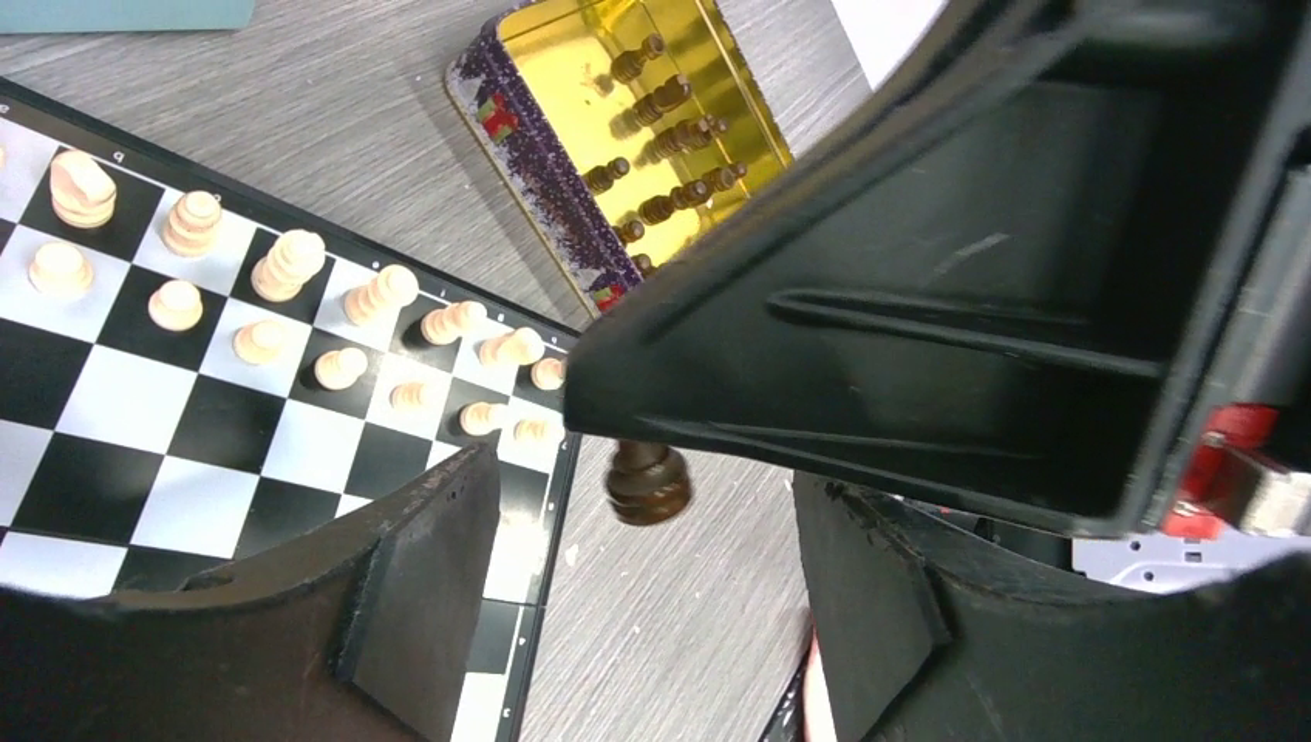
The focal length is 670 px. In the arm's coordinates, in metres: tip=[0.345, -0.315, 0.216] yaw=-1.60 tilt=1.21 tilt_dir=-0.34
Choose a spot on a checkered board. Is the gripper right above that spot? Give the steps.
Checkered board: at (184, 455)
Spot straight below the gripper: (644, 455)
Offset right in the image: about -0.073 m
Offset up in the image: about 0.011 m
Image right, in the arm's axes = (cos(yaw), sin(yaw)) = (cos(-1.60), sin(-1.60)) = (-0.029, -1.000)
Image up, in the arm's axes = (-sin(yaw), cos(yaw)) = (1.000, -0.029)
Move = offset right * image right + offset up * image up = -0.073 * (-0.029, -1.000) + 0.011 * (1.000, -0.029) = (0.013, 0.073) m
New position = tip + move = (0.345, -0.315) + (0.013, 0.073) = (0.358, -0.242) m
Length of the move = sqrt(0.013^2 + 0.073^2) = 0.074 m
Lined up (within 0.02 m)? 0.074 >= 0.02, so no
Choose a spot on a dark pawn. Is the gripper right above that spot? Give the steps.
Dark pawn: at (648, 486)
Spot straight below the gripper: (644, 455)
Offset right in the image: about -0.025 m
Offset up in the image: about -0.010 m
Image right, in the arm's axes = (cos(yaw), sin(yaw)) = (cos(-1.60), sin(-1.60)) = (-0.029, -1.000)
Image up, in the arm's axes = (-sin(yaw), cos(yaw)) = (1.000, -0.029)
Move = offset right * image right + offset up * image up = -0.025 * (-0.029, -1.000) + (-0.010) * (1.000, -0.029) = (-0.009, 0.025) m
New position = tip + move = (0.345, -0.315) + (-0.009, 0.025) = (0.336, -0.290) m
Length of the move = sqrt((-0.009)^2 + 0.025^2) = 0.027 m
Lined up (within 0.02 m)? 0.027 >= 0.02, so no
